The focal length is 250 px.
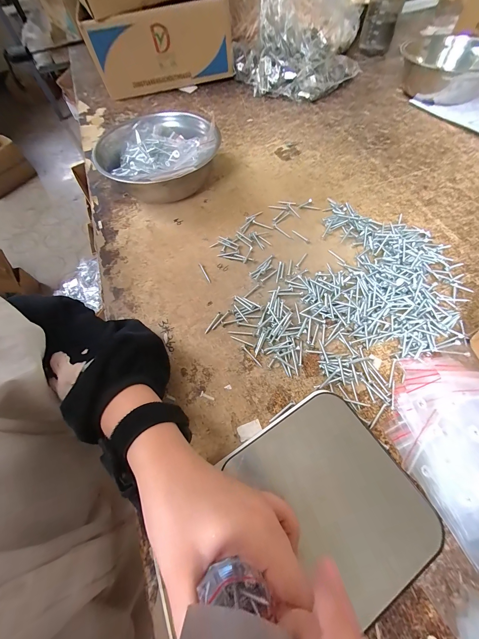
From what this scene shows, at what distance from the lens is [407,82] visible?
57.6cm

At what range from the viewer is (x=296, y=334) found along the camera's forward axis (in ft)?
1.015

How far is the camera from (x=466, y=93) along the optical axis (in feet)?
1.694

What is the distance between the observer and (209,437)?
26.4 centimetres

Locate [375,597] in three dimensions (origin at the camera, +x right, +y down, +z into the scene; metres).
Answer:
(0.097, 0.198, 0.180)

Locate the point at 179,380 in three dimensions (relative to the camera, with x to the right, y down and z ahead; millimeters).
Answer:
(-70, 70, 294)

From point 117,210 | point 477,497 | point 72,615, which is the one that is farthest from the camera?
point 117,210

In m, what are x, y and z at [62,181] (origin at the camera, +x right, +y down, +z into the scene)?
(-1.218, -0.948, 1.743)

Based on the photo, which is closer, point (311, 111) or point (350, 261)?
point (350, 261)

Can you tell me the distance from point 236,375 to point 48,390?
0.190 metres

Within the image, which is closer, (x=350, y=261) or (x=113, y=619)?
(x=113, y=619)

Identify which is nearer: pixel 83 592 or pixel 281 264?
pixel 83 592

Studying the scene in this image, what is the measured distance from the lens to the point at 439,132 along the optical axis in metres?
0.503

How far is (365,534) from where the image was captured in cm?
20.3

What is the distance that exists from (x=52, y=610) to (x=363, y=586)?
228 mm

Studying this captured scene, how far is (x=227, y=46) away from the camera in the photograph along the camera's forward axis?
0.605 m

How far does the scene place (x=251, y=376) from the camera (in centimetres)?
29.3

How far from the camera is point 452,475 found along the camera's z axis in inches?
9.33

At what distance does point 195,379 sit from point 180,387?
0.062 feet

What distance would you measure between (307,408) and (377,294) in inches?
6.99

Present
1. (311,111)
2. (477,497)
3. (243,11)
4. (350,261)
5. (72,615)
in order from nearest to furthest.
(72,615)
(477,497)
(350,261)
(311,111)
(243,11)

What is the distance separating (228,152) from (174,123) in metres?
0.109

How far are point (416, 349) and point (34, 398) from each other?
1.349 feet
